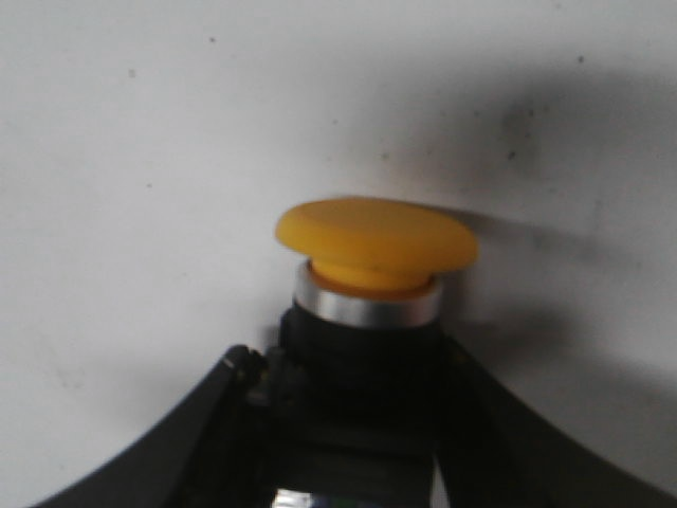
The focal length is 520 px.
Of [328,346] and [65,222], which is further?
[65,222]

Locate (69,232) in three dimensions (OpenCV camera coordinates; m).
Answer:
(-0.071, -0.003, 0.141)

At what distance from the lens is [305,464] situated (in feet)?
0.31

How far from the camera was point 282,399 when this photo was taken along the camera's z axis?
95mm

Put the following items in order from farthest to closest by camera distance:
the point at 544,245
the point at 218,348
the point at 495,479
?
the point at 218,348 → the point at 544,245 → the point at 495,479

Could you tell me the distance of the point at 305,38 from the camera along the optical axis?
11.9 cm

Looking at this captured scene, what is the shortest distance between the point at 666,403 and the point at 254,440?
0.10 metres

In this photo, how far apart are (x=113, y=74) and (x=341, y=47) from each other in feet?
0.19

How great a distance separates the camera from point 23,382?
153mm

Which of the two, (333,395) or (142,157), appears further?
(142,157)

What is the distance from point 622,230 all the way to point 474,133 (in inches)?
1.49

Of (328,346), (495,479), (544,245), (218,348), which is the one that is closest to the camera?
(495,479)

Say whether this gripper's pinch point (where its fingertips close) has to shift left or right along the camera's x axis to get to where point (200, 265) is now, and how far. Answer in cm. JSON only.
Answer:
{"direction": "left", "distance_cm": 3.8}

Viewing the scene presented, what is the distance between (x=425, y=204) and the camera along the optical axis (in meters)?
0.12

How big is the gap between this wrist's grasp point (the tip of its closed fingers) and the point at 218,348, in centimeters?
3.9

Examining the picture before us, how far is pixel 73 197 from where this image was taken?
0.14 metres

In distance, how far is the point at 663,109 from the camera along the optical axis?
10.7 cm

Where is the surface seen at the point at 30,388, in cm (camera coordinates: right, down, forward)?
(-8.9, 4.3, 15.3)

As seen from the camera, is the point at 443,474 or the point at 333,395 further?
the point at 333,395

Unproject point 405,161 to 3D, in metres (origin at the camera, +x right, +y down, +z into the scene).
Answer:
(0.016, -0.018, 0.119)

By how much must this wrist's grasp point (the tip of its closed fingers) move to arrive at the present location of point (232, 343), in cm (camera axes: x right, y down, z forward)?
(-3.0, -0.6, 1.9)

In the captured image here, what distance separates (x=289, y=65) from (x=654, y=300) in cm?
9.6

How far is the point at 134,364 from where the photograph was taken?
14.4 centimetres

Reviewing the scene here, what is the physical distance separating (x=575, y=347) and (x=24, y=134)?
14.7cm

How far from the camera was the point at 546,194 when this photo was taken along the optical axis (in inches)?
4.52

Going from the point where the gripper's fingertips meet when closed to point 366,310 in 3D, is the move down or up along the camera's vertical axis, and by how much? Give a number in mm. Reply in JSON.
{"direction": "up", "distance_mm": 20}

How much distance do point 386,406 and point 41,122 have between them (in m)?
0.11
